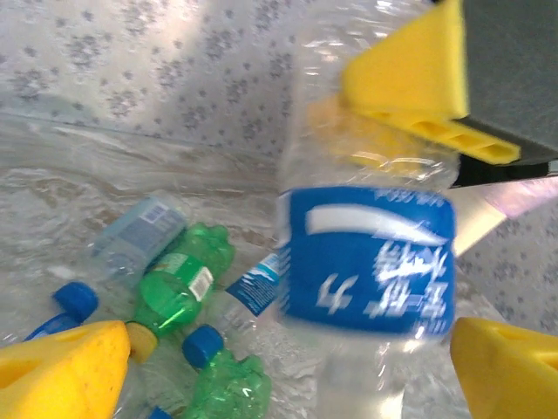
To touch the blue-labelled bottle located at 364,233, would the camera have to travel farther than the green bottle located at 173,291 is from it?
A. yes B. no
B
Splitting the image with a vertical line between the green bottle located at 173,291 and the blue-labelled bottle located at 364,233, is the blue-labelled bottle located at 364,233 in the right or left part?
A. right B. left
A
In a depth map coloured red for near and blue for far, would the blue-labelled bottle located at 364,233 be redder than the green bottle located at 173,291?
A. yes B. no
A
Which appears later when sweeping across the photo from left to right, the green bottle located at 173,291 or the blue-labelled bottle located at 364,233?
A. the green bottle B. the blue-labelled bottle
B
